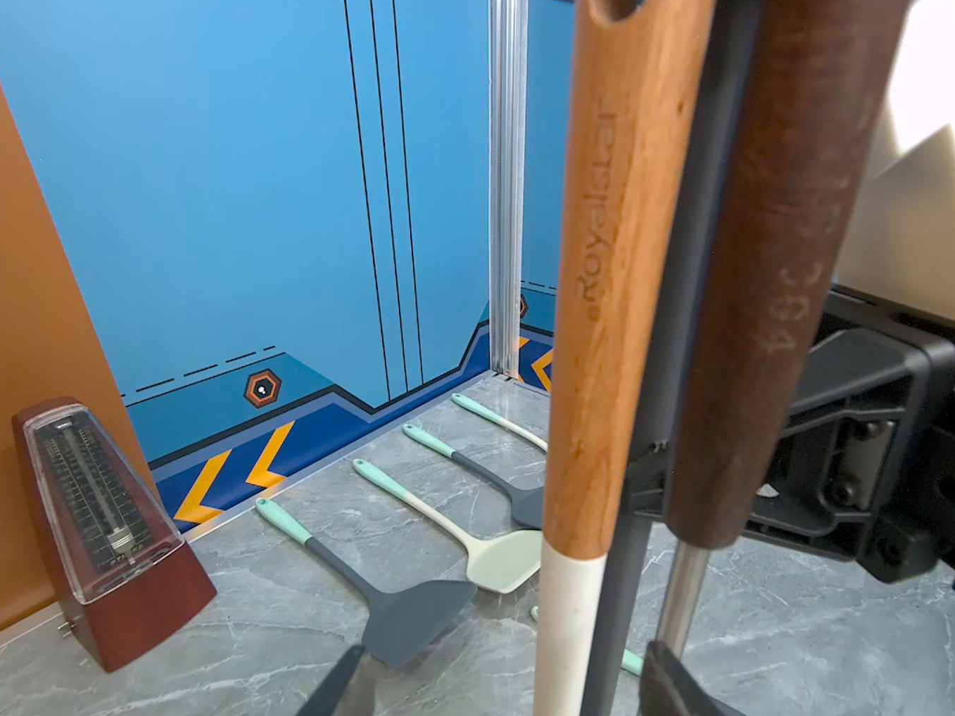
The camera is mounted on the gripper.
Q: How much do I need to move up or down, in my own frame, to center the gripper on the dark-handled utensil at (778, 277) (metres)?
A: up 0.071 metres
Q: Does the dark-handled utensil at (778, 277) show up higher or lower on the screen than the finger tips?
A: higher
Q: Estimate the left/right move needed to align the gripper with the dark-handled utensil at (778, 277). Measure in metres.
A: right 0.041 metres
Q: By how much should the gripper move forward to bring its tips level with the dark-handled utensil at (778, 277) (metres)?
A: 0.010 metres
